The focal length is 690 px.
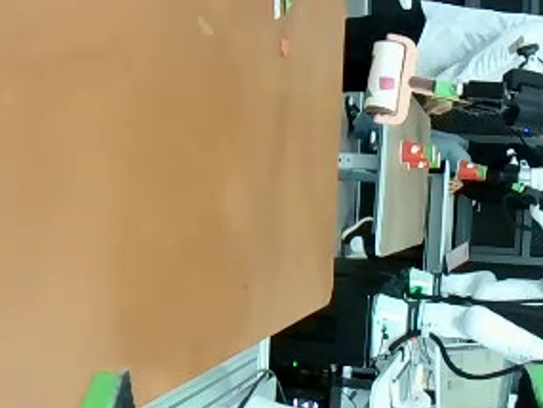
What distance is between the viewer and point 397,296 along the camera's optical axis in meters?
2.178

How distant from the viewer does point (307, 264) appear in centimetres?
111.6

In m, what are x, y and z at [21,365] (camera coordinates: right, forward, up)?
(-0.176, 0.456, -0.112)

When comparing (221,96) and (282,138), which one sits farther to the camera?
(282,138)

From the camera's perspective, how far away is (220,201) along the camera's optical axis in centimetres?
77.1

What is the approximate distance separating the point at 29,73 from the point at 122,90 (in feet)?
0.402

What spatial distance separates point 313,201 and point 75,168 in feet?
2.154

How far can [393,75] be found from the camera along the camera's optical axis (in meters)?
0.976

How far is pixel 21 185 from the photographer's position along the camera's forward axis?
0.453 metres

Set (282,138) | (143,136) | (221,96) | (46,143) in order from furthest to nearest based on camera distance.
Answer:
(282,138)
(221,96)
(143,136)
(46,143)

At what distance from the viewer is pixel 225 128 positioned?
0.776 m

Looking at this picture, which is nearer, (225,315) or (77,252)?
(77,252)

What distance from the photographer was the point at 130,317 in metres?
0.599

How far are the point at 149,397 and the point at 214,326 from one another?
0.158 meters

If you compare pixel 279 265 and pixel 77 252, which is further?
pixel 279 265

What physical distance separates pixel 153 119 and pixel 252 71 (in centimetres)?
25.0

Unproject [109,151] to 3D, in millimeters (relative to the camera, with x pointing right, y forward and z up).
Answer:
(-133, 556, 43)

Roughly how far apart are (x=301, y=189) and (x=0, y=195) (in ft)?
2.251

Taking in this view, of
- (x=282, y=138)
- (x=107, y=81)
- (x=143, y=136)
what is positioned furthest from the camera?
(x=282, y=138)

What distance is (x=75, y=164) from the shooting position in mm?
511

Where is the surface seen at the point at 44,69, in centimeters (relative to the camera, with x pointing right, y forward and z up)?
(-16.2, 46.7, 9.4)

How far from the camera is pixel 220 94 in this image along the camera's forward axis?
75.6 cm

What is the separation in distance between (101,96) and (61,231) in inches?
4.49
